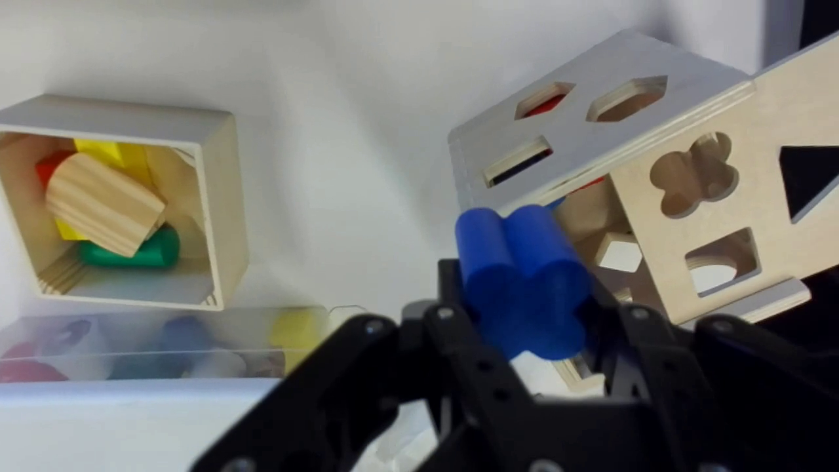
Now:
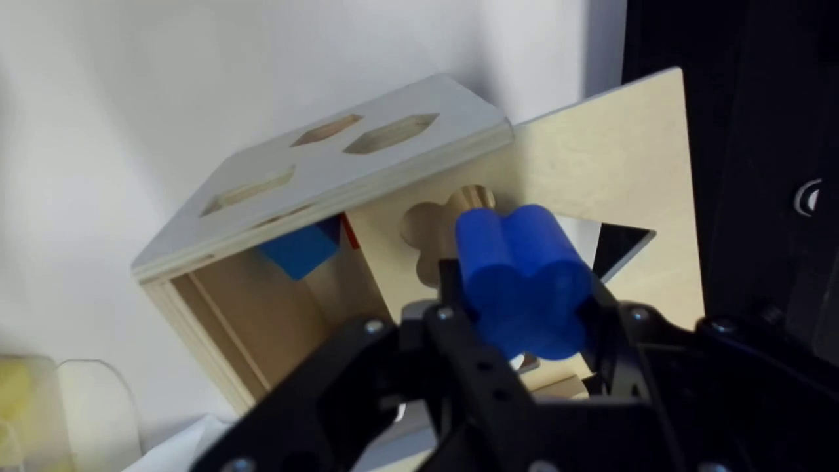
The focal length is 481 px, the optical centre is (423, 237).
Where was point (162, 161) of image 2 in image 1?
[398, 146]
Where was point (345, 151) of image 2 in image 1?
[587, 119]
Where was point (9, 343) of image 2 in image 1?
[296, 298]
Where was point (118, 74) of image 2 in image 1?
[365, 83]
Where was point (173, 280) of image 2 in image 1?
hidden
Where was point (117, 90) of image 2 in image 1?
[364, 96]
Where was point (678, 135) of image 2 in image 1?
out of view
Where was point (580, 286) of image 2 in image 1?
on the gripper
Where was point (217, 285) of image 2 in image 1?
hidden
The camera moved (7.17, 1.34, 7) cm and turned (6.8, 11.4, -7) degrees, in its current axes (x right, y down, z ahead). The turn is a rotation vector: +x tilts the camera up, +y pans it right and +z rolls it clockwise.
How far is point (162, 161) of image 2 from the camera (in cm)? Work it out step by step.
Match in image 1: (398, 146)
Lens distortion: small
With the camera's turn undone = (398, 146) rotated by (-6.8, -11.4, 7) degrees = (309, 194)
Parallax in x = 309 - 162 = 147 px
Pixels from centre = 309 - 423 = -114 px
Depth = (focal length * move right - pixels from centre * move ahead) / parallax = (481 * 7.17 - (-114) * 7) / 147 = (3448.77 - (-798)) / 147 = 4246.77 / 147 = 28.9 cm
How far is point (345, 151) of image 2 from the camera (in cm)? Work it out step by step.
Match in image 1: (587, 119)
Lens distortion: small
With the camera's turn undone = (587, 119) rotated by (-6.8, -11.4, 7) degrees = (492, 196)
Parallax in x = 492 - 345 = 147 px
Pixels from centre = 492 - 423 = 69 px
Depth = (focal length * move right - pixels from centre * move ahead) / parallax = (481 * 7.17 - 69 * 7) / 147 = (3448.77 - 483) / 147 = 2965.77 / 147 = 20.2 cm
